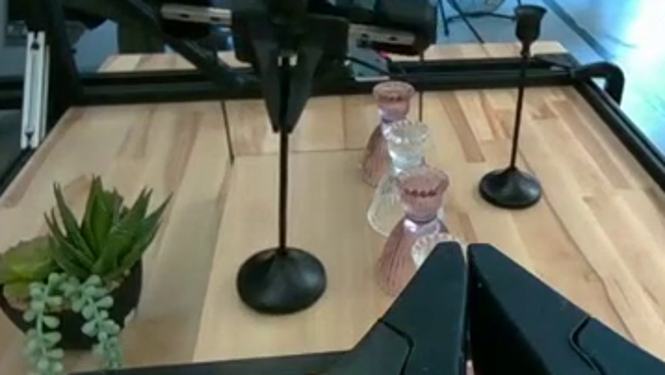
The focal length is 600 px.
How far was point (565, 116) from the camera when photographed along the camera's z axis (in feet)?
2.600

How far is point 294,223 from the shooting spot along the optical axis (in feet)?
1.823

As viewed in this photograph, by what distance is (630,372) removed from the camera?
60 mm

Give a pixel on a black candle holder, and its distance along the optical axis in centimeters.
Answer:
[283, 275], 47.3 centimeters

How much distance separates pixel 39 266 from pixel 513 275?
455 mm

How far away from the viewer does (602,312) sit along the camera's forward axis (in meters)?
0.494

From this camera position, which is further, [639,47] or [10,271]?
[639,47]

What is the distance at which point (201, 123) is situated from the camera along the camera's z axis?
0.825 meters

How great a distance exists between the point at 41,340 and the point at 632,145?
646 mm

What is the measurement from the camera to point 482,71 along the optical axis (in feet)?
2.955

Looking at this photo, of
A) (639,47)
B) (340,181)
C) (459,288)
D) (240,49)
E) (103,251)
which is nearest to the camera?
(459,288)

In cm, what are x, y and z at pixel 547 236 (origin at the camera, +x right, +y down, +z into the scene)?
(21.4, 4.9, 58.3)

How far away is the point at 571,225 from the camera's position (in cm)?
59.7

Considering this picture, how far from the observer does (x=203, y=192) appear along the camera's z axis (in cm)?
68.9

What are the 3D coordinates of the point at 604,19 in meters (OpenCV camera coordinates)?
(1.701, -1.054, 3.576)

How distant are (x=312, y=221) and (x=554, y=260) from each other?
230 millimetres

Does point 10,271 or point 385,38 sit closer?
point 385,38

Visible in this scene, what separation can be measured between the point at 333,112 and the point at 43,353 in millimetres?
484
